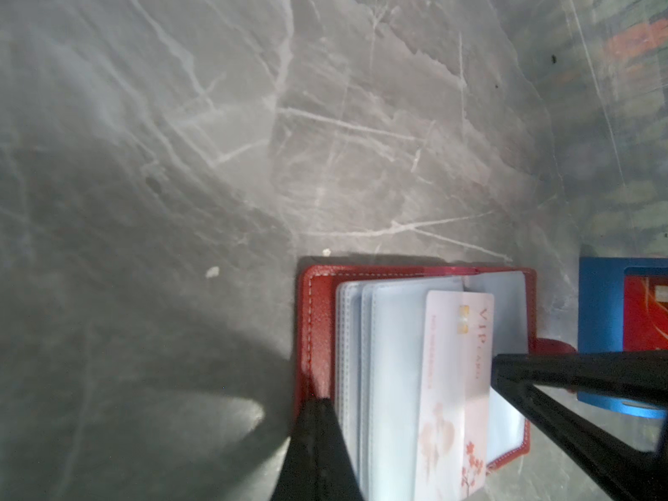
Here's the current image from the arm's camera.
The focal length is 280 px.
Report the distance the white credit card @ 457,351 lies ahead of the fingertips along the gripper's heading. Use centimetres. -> 3 cm along the approach axis.
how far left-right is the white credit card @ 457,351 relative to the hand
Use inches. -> Approximately 2 in to the right.
